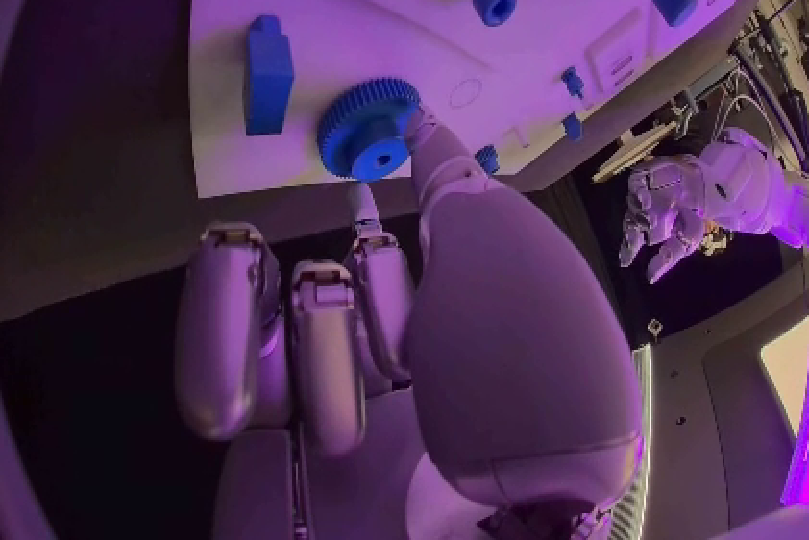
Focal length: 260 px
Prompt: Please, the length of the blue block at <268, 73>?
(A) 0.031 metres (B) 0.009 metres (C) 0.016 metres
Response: (A)

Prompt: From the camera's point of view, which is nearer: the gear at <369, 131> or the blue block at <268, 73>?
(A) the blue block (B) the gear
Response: (A)

